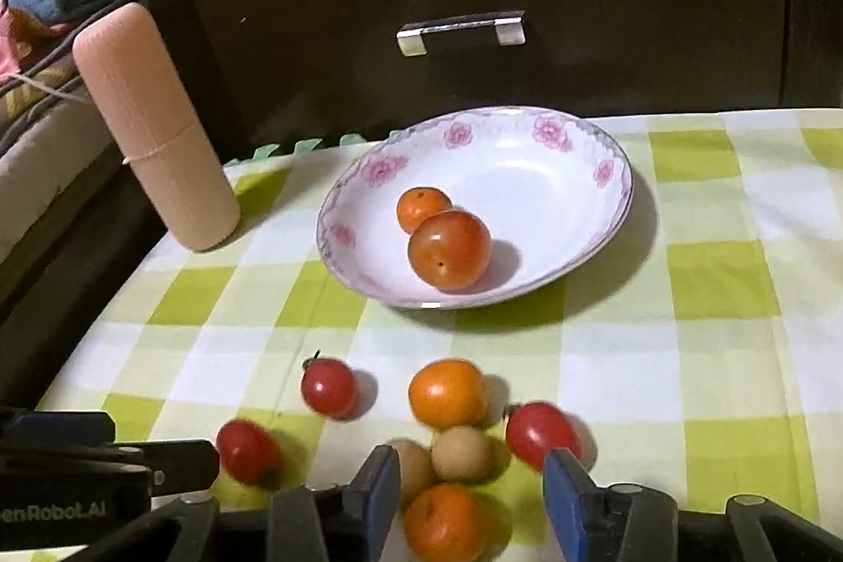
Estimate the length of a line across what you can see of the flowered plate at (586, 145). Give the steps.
True span ≈ 18.3 cm
Edges: (316, 237), (632, 179)
Apparent span = √((632 - 316)² + (237 - 179)²) = 321 px
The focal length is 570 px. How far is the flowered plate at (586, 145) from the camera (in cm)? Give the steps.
Depth = focal length × true span / apparent span = 570 × 18.3 / 321 = 32.5 cm
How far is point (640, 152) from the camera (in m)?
0.36
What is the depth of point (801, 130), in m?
0.33
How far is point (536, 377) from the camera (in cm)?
26.6
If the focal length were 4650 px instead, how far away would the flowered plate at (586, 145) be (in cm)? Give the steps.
Depth = focal length × true span / apparent span = 4650 × 18.3 / 321 = 265.1 cm
